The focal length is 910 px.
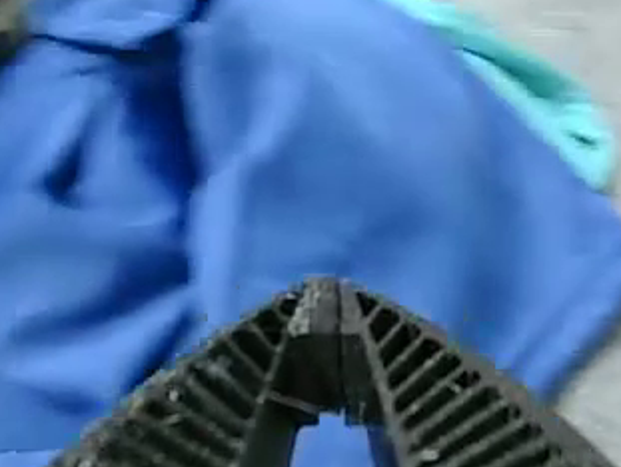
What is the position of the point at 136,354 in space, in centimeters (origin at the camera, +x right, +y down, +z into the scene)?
(-5.4, 3.8, 29.6)

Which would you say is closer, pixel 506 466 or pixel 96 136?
pixel 506 466

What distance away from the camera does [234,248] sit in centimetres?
27.6

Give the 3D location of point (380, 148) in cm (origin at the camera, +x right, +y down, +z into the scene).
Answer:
(2.2, -2.7, 29.0)

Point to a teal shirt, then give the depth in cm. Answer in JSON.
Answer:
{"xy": [530, 82], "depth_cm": 36.7}

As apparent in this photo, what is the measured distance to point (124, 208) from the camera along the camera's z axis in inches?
12.09

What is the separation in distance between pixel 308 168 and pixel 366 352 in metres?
0.18

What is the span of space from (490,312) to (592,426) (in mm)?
50

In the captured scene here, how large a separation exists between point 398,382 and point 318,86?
192mm

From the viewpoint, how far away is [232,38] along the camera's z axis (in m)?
0.30

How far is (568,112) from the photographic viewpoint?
0.37 m

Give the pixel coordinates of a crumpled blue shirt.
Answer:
(222,184)

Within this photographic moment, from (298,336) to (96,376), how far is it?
0.628 feet

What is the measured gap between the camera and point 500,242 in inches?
12.12

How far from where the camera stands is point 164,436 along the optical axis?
9.8 cm

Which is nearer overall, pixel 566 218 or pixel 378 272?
pixel 378 272

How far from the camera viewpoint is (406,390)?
0.344 ft

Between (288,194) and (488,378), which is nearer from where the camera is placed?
(488,378)

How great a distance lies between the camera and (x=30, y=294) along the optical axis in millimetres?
304
